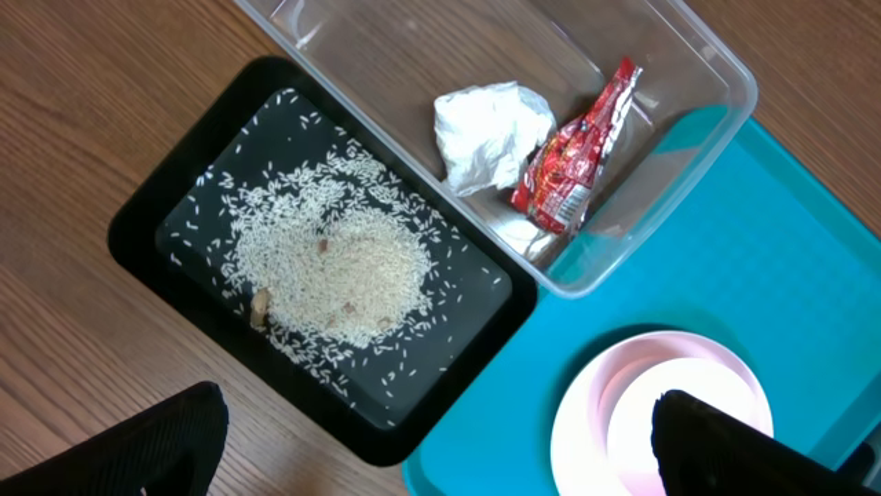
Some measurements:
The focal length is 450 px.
**Question:** Required end-effector translation to the black tray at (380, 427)? A rough figure will do. Use a full sentence.
**Answer:** The arm brings its fingertips to the black tray by translating the gripper 2 inches left, 9 inches down and 8 inches forward.

**Question:** How far must the jaws travel forward to reach the level of the red wrapper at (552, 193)? A rough figure will do. Use a full sentence.
**Answer:** Depth-wise, along the approach, the red wrapper lies in front of the fingers by 10 inches.

**Question:** How much lateral travel brings the tool tip in line with the red wrapper? A rough figure will do. Use a full sentence.
**Answer:** Centering the tool tip on the red wrapper calls for a sideways translation of 3 inches right.

